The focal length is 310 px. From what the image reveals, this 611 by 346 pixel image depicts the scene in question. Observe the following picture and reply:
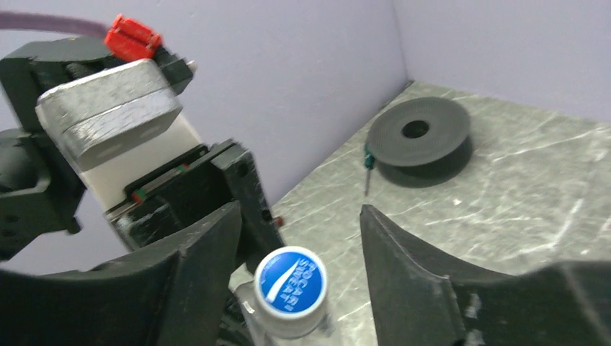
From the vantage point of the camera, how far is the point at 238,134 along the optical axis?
0.66 m

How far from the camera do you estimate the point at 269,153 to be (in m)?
0.71

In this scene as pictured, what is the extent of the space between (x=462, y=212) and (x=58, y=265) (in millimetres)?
719

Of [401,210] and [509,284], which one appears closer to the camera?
[509,284]

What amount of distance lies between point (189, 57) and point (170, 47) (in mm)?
34

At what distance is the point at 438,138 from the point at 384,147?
0.332 ft

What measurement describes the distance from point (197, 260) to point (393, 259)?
0.06 metres

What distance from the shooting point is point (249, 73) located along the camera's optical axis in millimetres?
623

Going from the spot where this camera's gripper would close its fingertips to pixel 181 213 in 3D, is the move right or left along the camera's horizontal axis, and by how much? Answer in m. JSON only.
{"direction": "left", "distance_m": 0.063}

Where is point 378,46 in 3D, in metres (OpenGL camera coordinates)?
(0.168, 0.311, -0.775)

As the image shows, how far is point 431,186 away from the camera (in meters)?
0.59

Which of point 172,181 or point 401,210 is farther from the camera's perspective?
point 401,210

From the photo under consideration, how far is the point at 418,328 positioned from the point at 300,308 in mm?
57

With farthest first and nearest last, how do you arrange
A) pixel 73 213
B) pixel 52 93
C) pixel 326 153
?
1. pixel 326 153
2. pixel 73 213
3. pixel 52 93

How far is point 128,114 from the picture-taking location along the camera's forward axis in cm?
11.5

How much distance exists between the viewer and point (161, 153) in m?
0.16

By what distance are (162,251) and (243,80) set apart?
0.58 meters

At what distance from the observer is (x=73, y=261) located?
56.6cm

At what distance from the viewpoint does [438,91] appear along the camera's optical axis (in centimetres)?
77.6

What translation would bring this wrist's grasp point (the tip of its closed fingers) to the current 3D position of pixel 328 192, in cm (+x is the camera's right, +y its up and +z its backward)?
(4.5, -2.9, -54.8)

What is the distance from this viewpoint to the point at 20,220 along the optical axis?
19.9 cm

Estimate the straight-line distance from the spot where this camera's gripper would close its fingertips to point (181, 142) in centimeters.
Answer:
7.6

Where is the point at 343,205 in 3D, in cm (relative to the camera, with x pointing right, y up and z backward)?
(6.7, -7.1, -65.3)

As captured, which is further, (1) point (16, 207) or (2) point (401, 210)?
(2) point (401, 210)

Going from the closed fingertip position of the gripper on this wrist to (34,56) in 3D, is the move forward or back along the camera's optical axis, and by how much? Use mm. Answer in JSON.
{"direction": "forward", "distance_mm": 19}

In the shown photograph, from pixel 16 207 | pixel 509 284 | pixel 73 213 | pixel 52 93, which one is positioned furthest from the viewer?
pixel 73 213

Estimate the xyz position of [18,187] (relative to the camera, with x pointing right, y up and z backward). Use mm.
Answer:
(-186, -10, -196)
